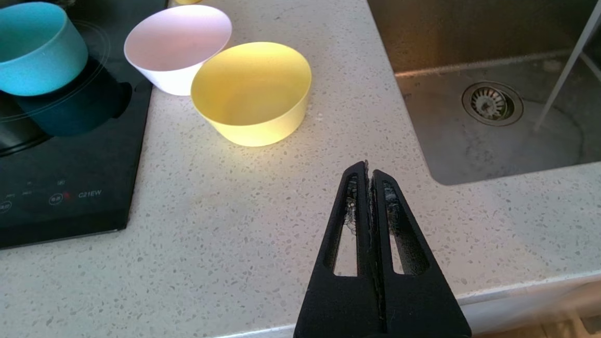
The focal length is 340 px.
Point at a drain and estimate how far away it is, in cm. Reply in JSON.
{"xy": [491, 101], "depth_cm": 66.1}
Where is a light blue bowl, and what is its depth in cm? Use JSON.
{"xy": [31, 23], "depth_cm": 40.4}
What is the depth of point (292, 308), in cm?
26.9
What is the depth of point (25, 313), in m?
0.276
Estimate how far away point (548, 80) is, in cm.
68.1
